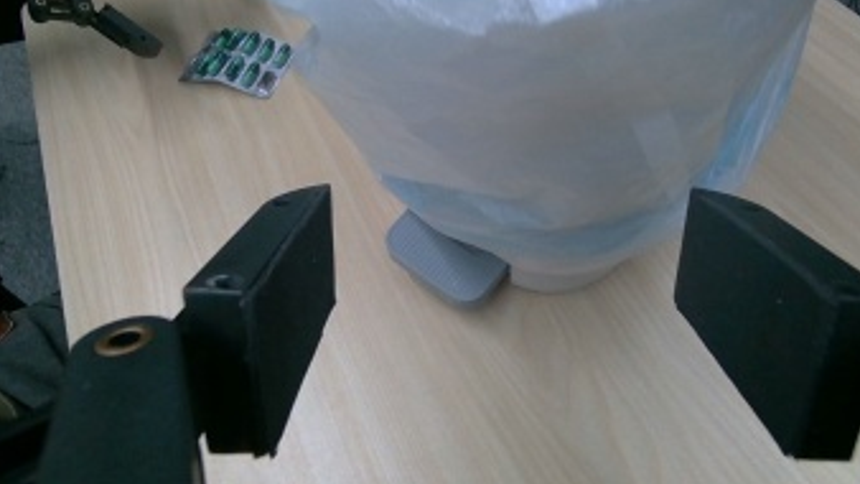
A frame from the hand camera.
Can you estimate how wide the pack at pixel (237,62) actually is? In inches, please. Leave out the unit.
2.9

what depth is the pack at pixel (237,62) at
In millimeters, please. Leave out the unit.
425

